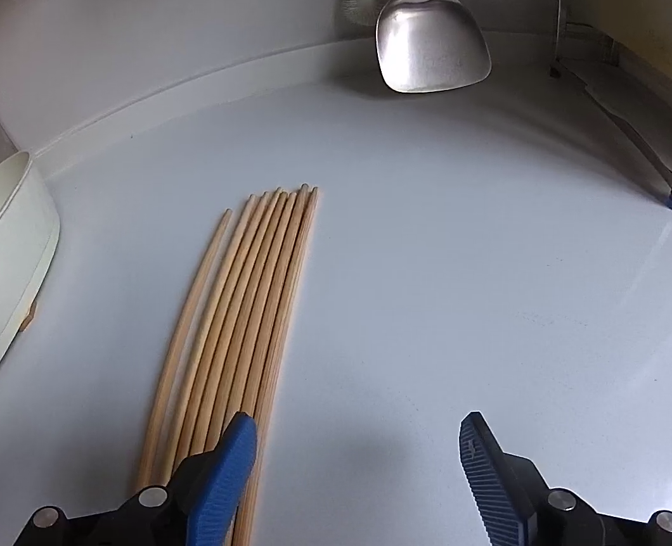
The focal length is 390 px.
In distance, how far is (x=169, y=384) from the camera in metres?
0.176

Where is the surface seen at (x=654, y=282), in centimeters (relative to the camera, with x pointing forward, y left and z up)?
(15.8, -17.0, 0.2)

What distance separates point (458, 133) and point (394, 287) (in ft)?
0.493

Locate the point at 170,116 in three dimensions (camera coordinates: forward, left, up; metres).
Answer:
(0.392, 0.188, 0.184)

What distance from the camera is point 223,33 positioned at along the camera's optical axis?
13.26 inches

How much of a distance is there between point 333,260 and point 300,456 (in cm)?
10.3

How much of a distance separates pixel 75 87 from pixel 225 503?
48.6cm

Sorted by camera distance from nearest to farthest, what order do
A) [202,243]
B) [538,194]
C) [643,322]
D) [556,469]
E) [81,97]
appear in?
[556,469] < [643,322] < [538,194] < [202,243] < [81,97]

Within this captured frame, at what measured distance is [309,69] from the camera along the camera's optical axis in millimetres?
364

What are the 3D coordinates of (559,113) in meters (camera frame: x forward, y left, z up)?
(0.273, -0.185, 0.144)

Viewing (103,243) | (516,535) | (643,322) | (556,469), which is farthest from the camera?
(103,243)

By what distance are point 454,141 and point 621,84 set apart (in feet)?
0.652

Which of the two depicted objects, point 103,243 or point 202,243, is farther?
point 103,243

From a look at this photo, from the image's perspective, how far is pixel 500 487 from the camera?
2.83 inches

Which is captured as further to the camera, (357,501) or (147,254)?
(147,254)

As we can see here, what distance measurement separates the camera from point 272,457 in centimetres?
14.5

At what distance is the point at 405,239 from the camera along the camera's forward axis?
0.678ft

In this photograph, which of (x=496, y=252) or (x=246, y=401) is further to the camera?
(x=496, y=252)

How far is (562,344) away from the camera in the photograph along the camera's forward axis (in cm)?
15.0

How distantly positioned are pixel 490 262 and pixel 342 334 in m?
0.083

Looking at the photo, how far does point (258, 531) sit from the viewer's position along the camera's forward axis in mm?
125

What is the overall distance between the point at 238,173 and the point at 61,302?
167mm

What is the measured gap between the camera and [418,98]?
31.1 centimetres
